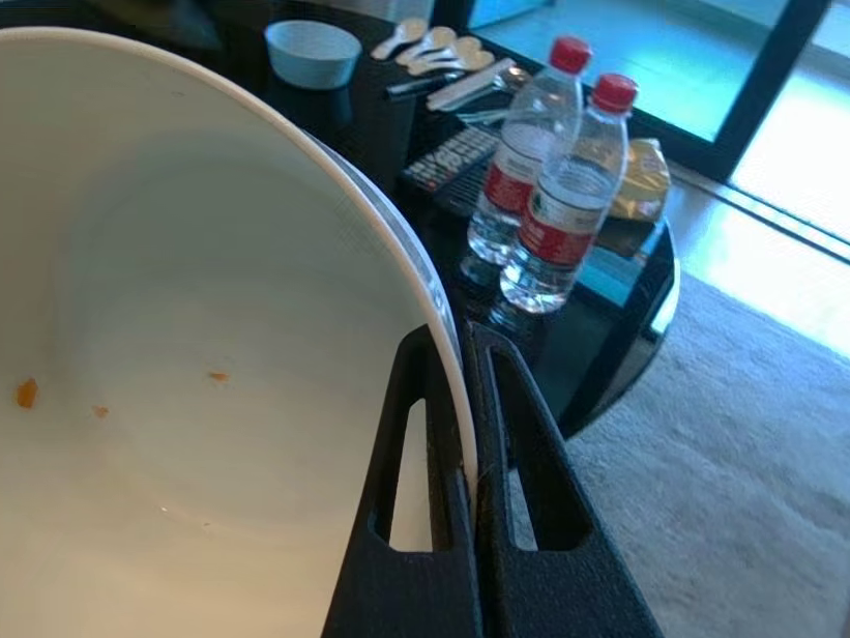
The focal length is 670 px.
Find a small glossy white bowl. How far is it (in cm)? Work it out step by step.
Position in the image: (315, 50)
Edge pixels: (269, 55), (359, 55)
Size in pixels = 359 - 269 = 90 px
Actual size ~ 11.4 cm
Distance = focal length * actual size / size in pixels = 670 * 11.4 / 90 = 84.9 cm
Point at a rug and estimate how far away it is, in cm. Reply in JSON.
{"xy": [729, 459], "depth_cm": 113.6}
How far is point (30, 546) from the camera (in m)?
0.143
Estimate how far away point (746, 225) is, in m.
1.704
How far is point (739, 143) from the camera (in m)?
1.747
